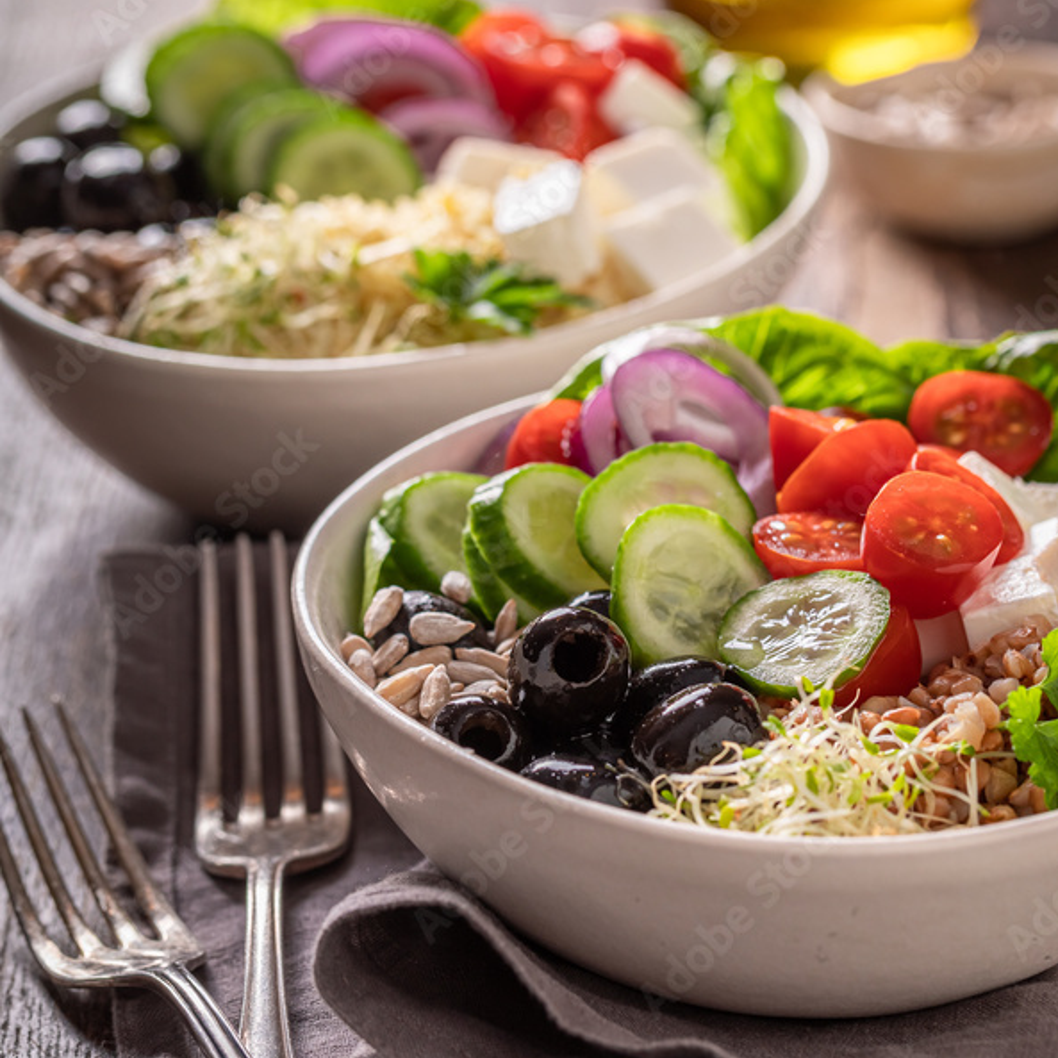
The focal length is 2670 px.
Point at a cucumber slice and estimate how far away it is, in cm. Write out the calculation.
Location: (655, 491)
Edge pixels: (575, 520), (732, 471)
Size in the image = sqrt((732 - 575)^2 + (520 - 471)^2) = 164 px
Physical size ≈ 3.5 cm
Distance = focal length * physical size / size in the image = 2670 * 3.5 / 164 = 57.0 cm
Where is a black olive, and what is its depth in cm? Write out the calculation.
Location: (696, 727)
Edge pixels: (632, 753), (755, 702)
Size in the image = sqrt((755 - 632)^2 + (753 - 702)^2) = 133 px
Physical size ≈ 2.6 cm
Distance = focal length * physical size / size in the image = 2670 * 2.6 / 133 = 52.2 cm
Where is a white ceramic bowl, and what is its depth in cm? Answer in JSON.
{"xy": [983, 168], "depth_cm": 87.1}
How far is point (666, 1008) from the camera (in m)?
0.524
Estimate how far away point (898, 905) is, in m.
0.490
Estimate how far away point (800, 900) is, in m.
0.488
